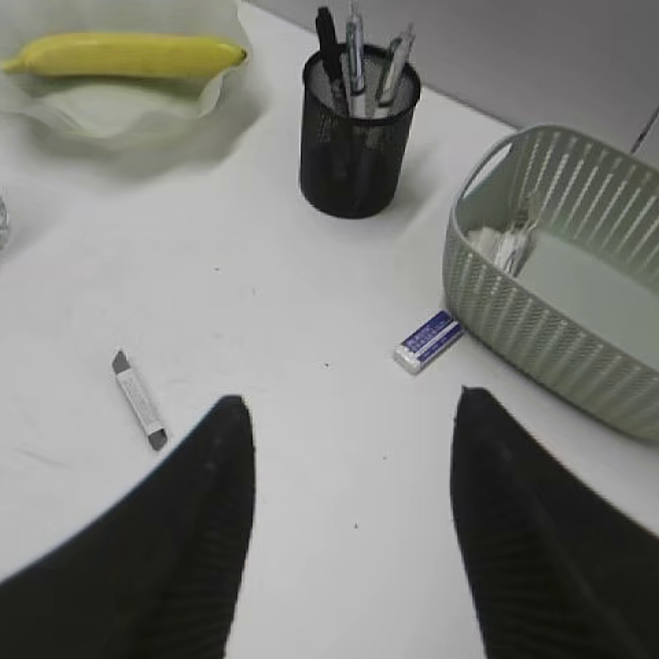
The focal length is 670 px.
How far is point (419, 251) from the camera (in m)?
0.494
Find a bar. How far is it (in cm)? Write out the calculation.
Pixel: (139, 397)
Endpoints: (115, 355), (164, 446)
Size in pixels = √((164 − 115)² + (446 − 355)²) = 103 px
True size ≈ 6.4 cm
Distance from the camera = focal length × true size ÷ size in pixels = 670 × 6.4 ÷ 103 = 41.6 cm
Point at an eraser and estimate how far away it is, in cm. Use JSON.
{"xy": [427, 342], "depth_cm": 44.0}
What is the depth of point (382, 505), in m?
0.389
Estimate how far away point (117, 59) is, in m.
0.540
